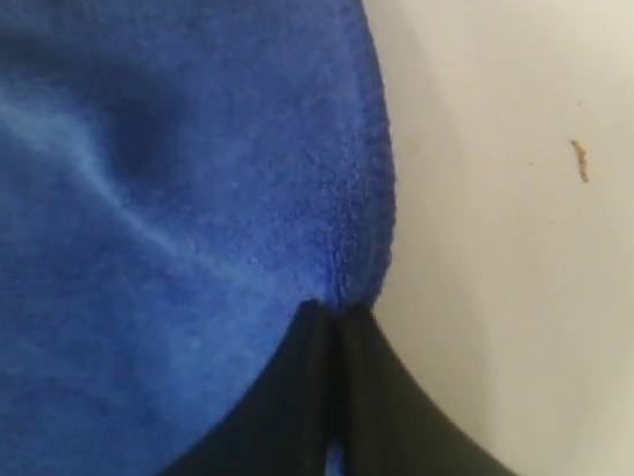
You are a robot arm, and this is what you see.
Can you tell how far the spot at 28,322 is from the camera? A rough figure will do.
18 cm
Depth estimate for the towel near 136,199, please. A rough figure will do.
17 cm
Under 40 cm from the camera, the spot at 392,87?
yes
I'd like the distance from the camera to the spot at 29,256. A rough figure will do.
18 cm
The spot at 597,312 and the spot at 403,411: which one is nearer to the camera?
the spot at 403,411
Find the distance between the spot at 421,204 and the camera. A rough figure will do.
19 cm
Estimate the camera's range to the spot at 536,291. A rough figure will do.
19 cm
